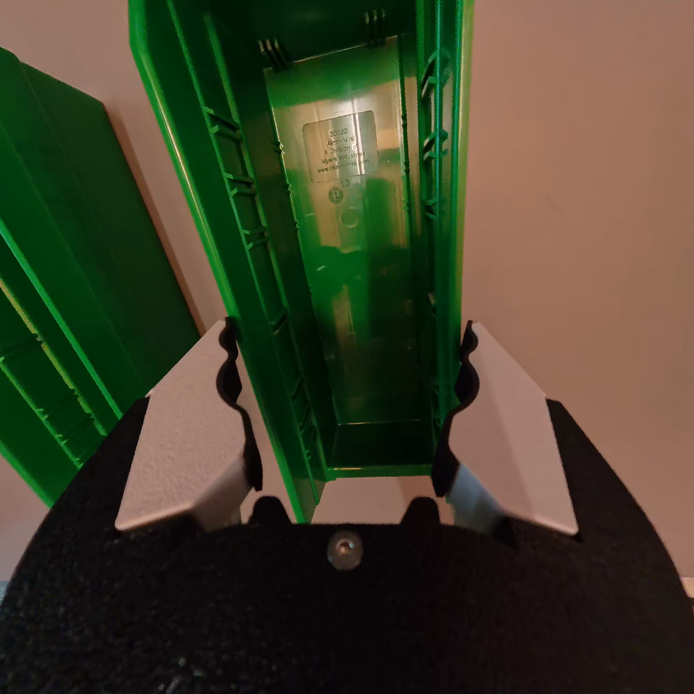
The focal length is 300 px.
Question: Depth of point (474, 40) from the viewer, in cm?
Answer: roughly 15.8 centimeters

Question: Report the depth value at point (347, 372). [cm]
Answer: roughly 23.8 centimeters

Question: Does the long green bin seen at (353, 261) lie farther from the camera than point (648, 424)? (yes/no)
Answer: no

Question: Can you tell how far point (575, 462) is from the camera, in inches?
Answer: roughly 2.7 inches

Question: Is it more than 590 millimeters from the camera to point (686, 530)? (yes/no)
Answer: no

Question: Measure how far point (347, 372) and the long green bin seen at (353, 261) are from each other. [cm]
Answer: roughly 8.7 centimeters

